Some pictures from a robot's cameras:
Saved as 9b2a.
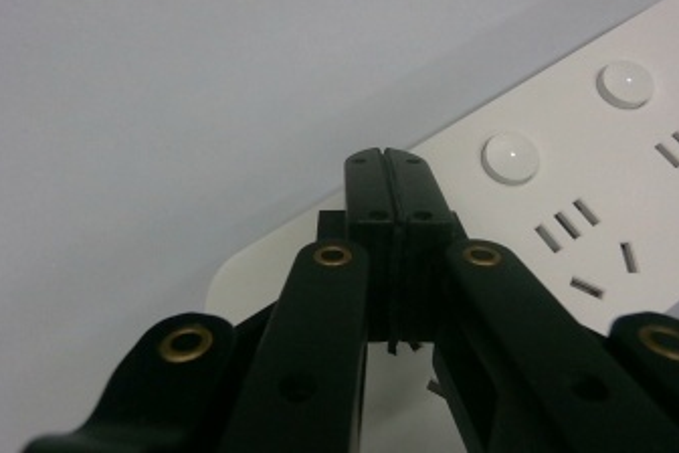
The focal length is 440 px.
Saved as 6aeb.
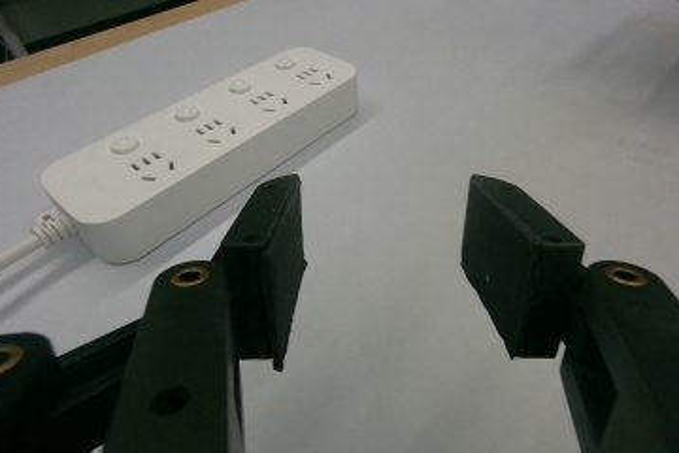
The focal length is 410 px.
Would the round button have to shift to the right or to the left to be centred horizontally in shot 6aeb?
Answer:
right
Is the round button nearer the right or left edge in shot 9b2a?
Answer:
right
